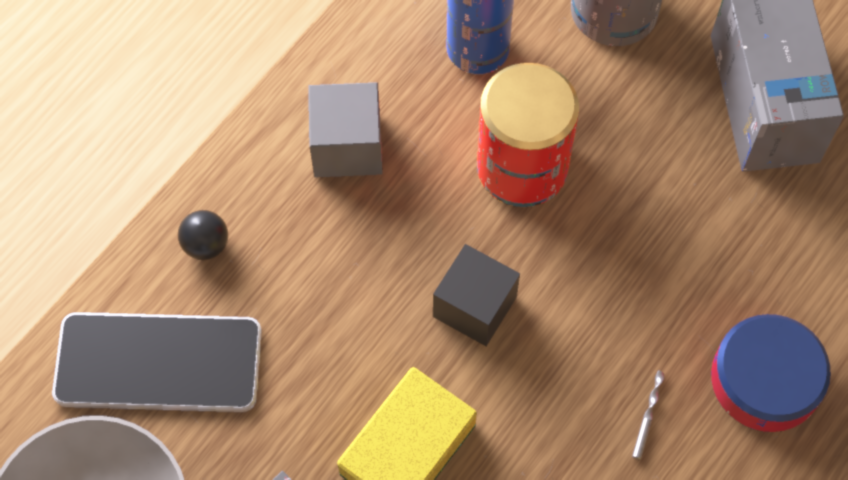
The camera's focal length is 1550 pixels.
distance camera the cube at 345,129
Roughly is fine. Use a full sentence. The distance between the lens and the cube at 345,129 is 1218 millimetres.
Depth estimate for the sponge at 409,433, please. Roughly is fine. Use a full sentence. From the lens, the sponge at 409,433 is about 1143 millimetres away.
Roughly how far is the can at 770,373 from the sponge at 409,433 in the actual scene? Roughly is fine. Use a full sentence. A string stretched from the can at 770,373 to the sponge at 409,433 would measure 273 millimetres.
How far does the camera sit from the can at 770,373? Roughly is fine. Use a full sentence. The distance from the camera to the can at 770,373 comes out to 1157 millimetres.
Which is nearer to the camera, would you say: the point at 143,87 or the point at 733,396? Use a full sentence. Of the point at 143,87 and the point at 733,396, the one in front from the camera's view is the point at 733,396.
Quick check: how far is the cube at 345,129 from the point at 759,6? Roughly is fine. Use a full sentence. The cube at 345,129 and the point at 759,6 sit about 343 millimetres from each other.
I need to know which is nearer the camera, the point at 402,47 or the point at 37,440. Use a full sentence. In the depth comparison of the point at 402,47 and the point at 37,440, the closer one is the point at 37,440.
